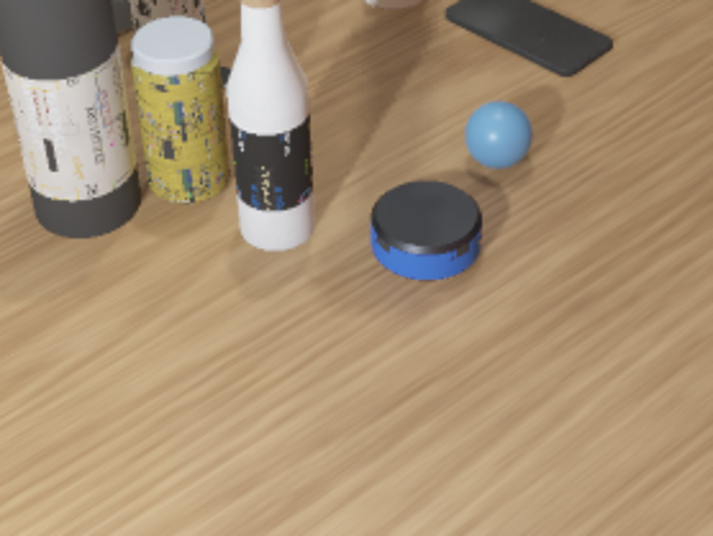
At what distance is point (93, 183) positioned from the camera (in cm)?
105.4

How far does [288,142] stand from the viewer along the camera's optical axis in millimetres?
1005

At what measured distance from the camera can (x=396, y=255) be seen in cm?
103.3

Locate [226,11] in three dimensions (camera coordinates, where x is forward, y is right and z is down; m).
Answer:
(1.326, -0.127, -0.251)

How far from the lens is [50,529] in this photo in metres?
0.888

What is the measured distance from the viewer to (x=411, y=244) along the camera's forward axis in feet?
3.362

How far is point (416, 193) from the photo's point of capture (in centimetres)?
106.7

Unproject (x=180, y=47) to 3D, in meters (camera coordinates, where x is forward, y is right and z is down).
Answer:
(1.029, -0.133, -0.167)

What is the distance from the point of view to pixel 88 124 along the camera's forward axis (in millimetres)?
1016

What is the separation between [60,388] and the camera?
3.197 feet

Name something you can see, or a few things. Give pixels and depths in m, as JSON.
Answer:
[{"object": "ball", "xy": [498, 134], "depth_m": 1.103}, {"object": "bottle", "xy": [60, 57], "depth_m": 0.969}, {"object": "phone", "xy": [529, 29], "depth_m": 1.277}]
